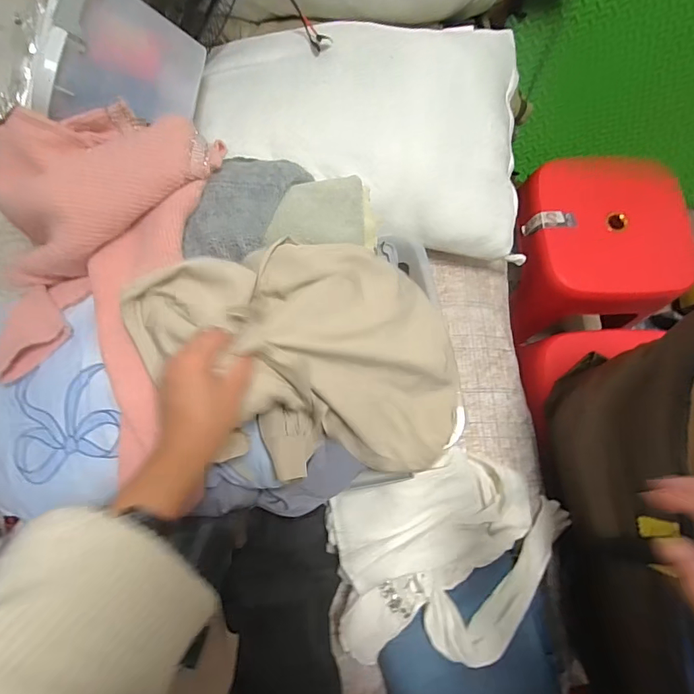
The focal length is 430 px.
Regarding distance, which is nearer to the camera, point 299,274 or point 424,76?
point 299,274

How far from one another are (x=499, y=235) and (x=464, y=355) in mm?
200

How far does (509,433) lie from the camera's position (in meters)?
0.700

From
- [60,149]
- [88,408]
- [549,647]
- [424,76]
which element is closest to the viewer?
[88,408]

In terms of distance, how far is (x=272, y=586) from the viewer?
1.964 ft

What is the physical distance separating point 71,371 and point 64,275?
121mm

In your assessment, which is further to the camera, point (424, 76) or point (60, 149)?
point (424, 76)

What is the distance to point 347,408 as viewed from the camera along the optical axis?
1.596ft

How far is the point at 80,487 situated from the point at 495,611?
1.767ft

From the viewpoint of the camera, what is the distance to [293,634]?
601 mm

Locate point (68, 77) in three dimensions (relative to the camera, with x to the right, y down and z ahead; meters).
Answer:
(-0.332, -0.321, 0.517)

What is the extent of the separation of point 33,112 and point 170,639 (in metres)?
0.587

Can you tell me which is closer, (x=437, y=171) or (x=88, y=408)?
(x=88, y=408)

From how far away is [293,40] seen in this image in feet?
2.268

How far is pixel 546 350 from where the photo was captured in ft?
2.562

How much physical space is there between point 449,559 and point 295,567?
21.4 centimetres

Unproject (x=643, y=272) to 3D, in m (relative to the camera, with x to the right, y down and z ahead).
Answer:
(0.565, -0.143, 0.828)

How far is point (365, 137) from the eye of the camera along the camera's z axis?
65.3 centimetres

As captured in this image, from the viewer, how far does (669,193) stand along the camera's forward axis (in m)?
0.807

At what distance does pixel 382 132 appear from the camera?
0.655 meters

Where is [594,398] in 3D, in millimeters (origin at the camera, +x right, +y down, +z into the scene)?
(320, 66, 560)

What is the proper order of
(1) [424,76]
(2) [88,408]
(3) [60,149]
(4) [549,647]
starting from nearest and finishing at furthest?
(2) [88,408], (3) [60,149], (4) [549,647], (1) [424,76]

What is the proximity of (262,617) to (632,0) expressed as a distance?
1238 mm
